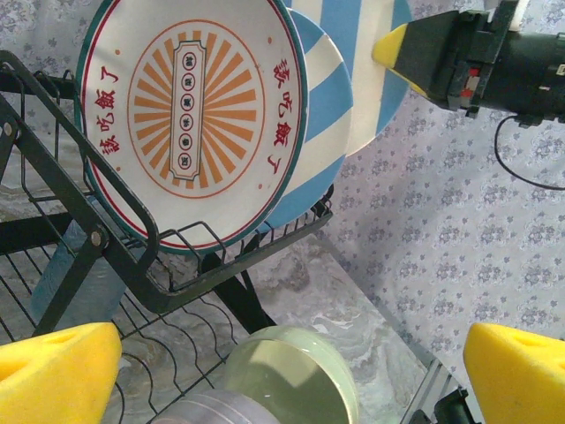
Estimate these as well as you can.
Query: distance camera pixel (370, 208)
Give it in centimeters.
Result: about 90 centimeters
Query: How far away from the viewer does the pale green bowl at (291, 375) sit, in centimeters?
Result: about 41 centimeters
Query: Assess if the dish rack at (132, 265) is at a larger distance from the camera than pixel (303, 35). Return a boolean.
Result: false
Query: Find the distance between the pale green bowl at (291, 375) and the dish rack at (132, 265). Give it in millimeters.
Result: about 296 millimeters
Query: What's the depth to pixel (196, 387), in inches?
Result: about 16 inches
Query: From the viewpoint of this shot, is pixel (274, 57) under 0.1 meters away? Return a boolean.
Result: false
